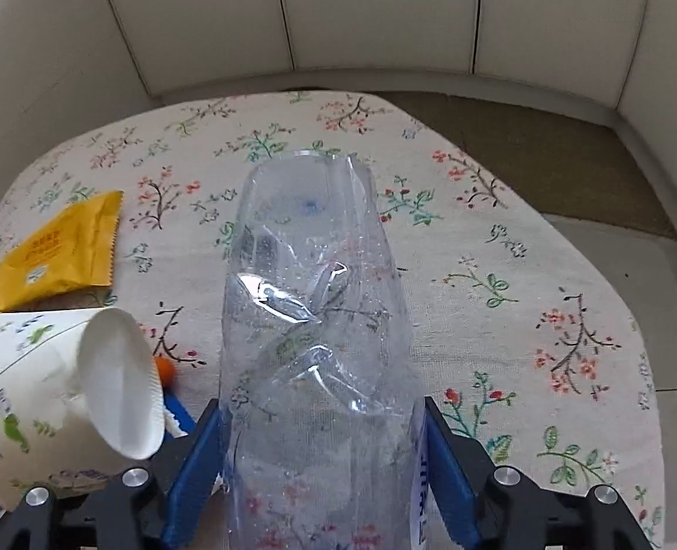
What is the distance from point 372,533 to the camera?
74mm

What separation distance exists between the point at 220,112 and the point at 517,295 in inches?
10.03

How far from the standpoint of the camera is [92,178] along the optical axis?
23.8 cm

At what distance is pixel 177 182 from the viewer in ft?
0.72

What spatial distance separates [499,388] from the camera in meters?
0.13

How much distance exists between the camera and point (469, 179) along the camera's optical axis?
204 millimetres

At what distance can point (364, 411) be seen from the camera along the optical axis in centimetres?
9.2

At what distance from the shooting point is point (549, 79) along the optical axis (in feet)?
2.11

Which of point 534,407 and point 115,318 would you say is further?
point 534,407

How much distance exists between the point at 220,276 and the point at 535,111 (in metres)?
0.88

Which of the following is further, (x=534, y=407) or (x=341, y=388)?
(x=534, y=407)

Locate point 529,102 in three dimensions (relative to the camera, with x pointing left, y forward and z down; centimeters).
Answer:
(-46.3, 71.5, -43.1)

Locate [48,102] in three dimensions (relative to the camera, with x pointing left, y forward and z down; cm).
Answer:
(53.8, 46.1, -35.3)

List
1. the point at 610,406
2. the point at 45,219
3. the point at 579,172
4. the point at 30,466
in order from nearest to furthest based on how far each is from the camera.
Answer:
the point at 30,466, the point at 610,406, the point at 45,219, the point at 579,172

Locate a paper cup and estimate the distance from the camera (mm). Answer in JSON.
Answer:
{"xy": [54, 398], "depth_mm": 75}

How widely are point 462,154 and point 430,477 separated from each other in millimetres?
195

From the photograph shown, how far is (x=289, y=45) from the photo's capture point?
678 mm

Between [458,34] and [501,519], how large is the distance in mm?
821

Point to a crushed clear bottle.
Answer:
[317, 375]
